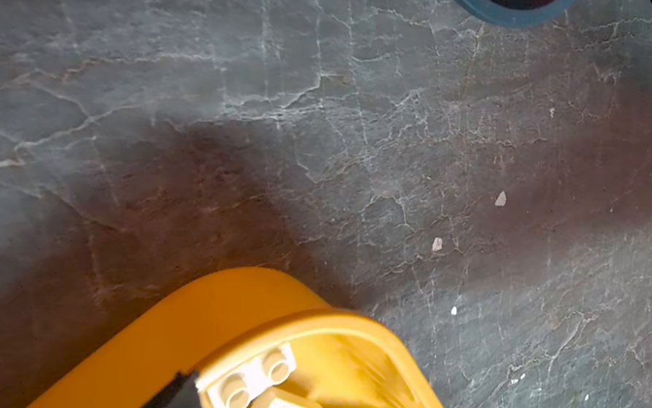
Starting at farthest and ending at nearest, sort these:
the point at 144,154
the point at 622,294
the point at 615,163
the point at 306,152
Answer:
the point at 622,294 > the point at 615,163 > the point at 306,152 > the point at 144,154

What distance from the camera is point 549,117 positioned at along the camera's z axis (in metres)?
0.27

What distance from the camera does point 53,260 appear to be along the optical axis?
7.11 inches

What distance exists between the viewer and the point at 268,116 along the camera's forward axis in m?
0.20

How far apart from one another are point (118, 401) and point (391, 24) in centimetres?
15.0

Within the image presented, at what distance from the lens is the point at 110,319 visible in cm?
19.4

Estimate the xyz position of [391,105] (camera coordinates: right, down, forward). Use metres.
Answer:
(0.030, -0.042, 0.217)

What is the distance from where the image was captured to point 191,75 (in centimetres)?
17.8

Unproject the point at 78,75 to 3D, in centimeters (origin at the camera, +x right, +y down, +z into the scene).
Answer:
(-7.1, -3.8, 16.5)

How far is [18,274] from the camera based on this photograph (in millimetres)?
178

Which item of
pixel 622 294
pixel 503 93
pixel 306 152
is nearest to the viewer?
pixel 306 152

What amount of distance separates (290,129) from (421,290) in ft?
0.37

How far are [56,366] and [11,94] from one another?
0.08 metres

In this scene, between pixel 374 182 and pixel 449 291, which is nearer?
pixel 374 182

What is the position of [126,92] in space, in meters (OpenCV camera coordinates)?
(-0.060, -0.035, 0.172)

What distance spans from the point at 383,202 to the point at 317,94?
0.06 meters

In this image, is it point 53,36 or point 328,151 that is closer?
point 53,36

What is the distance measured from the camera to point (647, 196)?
35.2cm

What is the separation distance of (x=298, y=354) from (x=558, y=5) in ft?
0.55

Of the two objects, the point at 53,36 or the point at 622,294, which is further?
the point at 622,294

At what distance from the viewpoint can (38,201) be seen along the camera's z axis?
0.17 metres

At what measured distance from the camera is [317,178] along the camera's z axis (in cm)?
21.3

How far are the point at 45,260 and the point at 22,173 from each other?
0.086 feet
